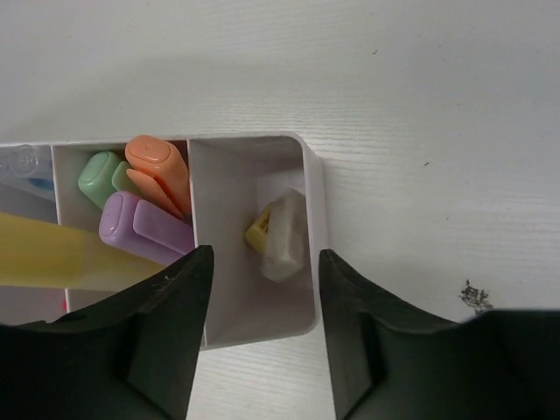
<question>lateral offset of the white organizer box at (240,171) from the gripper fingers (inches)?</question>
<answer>0.6 to the left</answer>
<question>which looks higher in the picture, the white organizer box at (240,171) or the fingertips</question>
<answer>the white organizer box at (240,171)</answer>
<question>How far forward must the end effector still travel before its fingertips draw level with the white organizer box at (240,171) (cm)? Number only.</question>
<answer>5.9</answer>
